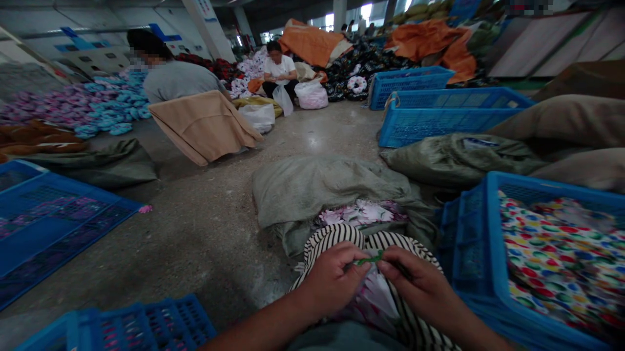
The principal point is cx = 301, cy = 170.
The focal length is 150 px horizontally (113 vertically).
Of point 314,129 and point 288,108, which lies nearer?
point 314,129

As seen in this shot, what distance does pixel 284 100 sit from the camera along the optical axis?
1.906m

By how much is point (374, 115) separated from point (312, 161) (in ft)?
4.797

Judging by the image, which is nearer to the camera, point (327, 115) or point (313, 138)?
point (313, 138)

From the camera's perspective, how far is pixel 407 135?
3.675ft

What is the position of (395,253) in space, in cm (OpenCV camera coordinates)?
(12.7, 14.8, 20.2)

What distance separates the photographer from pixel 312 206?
0.677 metres

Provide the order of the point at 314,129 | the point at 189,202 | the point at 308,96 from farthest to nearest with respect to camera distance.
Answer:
1. the point at 308,96
2. the point at 314,129
3. the point at 189,202

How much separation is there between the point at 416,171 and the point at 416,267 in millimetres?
818

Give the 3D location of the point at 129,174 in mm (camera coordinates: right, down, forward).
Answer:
(-1429, 36, 1229)

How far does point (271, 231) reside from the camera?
65.8cm

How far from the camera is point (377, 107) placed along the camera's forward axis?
1827mm

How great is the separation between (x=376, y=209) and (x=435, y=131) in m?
0.931

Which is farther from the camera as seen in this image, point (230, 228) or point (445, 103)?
point (445, 103)

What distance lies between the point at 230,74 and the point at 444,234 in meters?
4.384

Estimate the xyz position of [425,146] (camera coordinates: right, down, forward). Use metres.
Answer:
(0.670, -0.173, 0.808)

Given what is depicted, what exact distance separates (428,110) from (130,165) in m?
2.290

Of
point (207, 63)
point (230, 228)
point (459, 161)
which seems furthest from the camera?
point (207, 63)

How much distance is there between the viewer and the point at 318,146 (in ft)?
4.611

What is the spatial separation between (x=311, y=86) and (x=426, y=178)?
2.013m

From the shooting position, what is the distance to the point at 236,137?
119.6cm

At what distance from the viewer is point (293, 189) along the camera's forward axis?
27.10 inches

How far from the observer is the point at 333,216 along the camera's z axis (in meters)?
0.675
